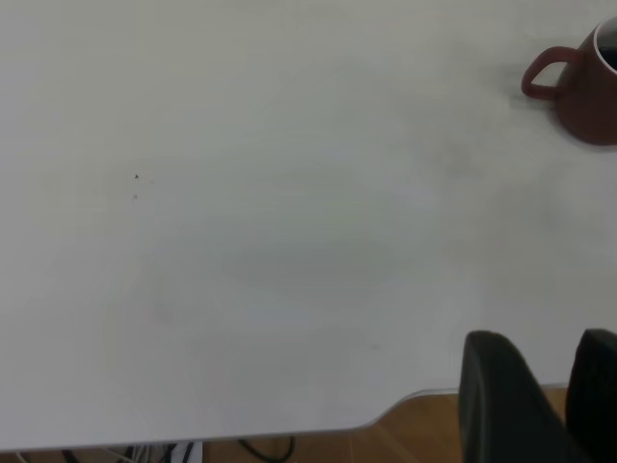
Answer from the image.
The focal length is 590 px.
Is pixel <240, 105> less than 1 meter away from where the picture was taken?
yes

Is pixel <201, 50> further away from the camera than pixel <175, 288>?
yes

What's the depth of pixel <536, 236> in this frame, in metres? No need to be exact.
0.52 meters

So how far away from us is pixel <503, 160> in this picture, in metres? No need to be exact.
0.55 meters

If I'm looking through this camera, how far away is pixel <147, 244>, in metres? No need to be exact.
0.52 meters

What's the distance to pixel <224, 204> from the camera position, in metres? No need to be exact.
0.54 meters

